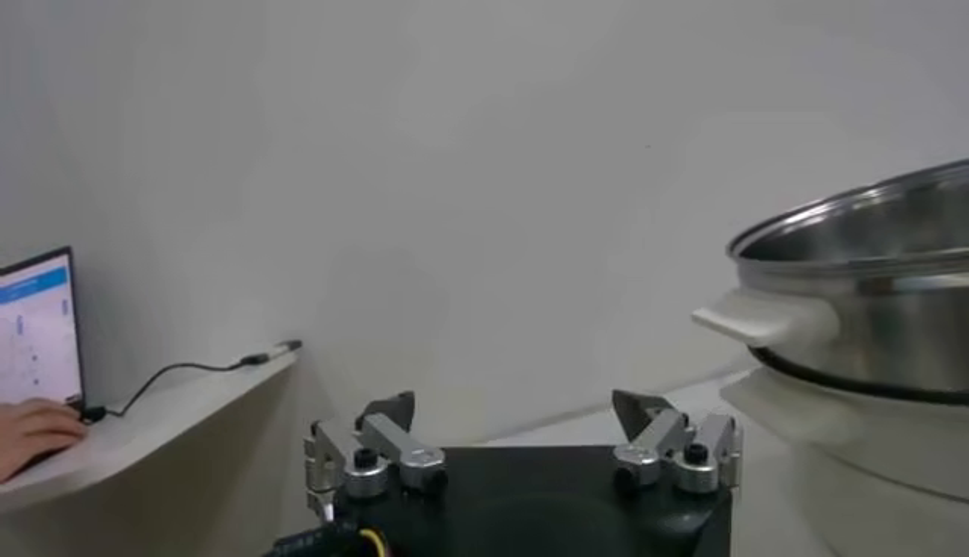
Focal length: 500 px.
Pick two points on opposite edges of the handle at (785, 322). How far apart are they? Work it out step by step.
True size ≈ 8.7 cm
Endpoints: (696, 310), (838, 329)
Apparent size = sqrt((838 - 696)^2 + (329 - 310)^2) = 143 px
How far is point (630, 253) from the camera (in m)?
0.658
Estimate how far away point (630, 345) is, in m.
0.678
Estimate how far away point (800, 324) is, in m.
0.257
